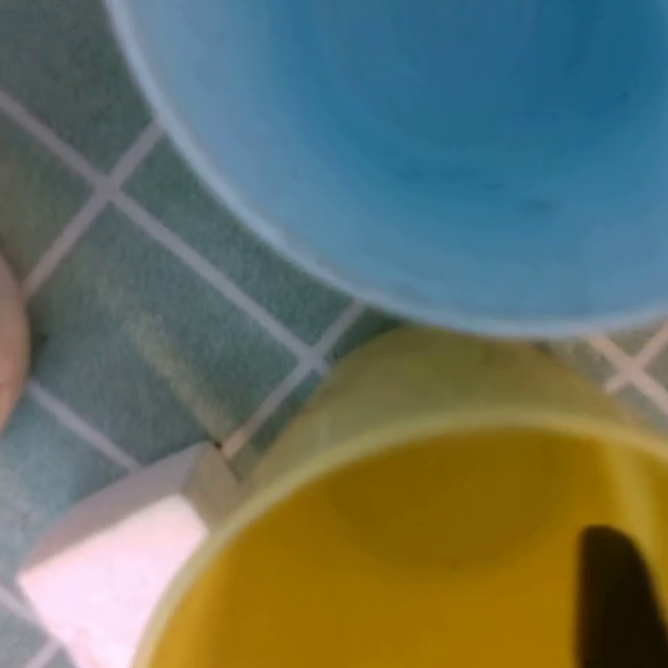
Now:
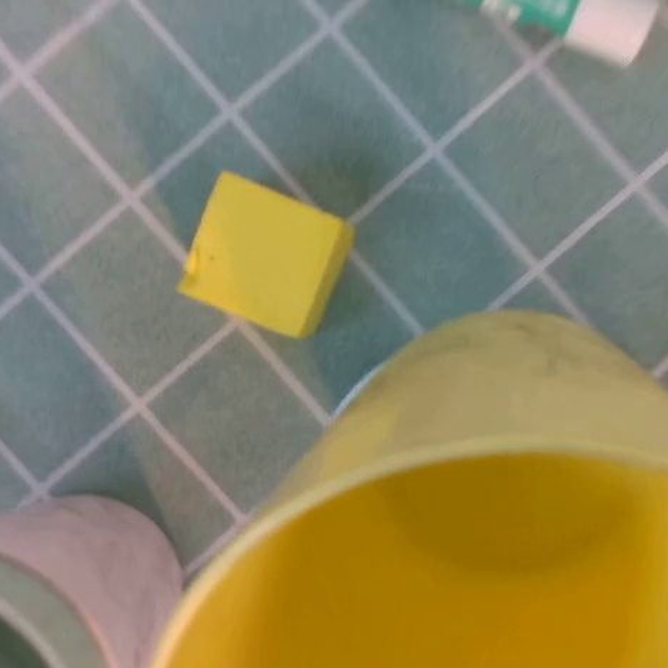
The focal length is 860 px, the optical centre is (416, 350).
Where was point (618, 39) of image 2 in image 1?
out of view
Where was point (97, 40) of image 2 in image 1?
out of view
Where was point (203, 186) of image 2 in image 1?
out of view
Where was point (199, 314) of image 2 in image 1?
out of view
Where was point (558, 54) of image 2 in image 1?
out of view
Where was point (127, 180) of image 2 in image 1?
out of view
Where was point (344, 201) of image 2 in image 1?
out of view
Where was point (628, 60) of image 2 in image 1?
out of view
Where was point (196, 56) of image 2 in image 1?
out of view
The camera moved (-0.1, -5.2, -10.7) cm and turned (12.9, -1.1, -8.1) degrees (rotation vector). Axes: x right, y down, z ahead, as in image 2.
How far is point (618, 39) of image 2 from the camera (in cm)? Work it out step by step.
In image 1: out of view, so can't triangulate
Depth ≈ 23.6 cm
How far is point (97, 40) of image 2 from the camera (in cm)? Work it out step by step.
In image 1: out of view, so can't triangulate
Depth ≈ 25.0 cm
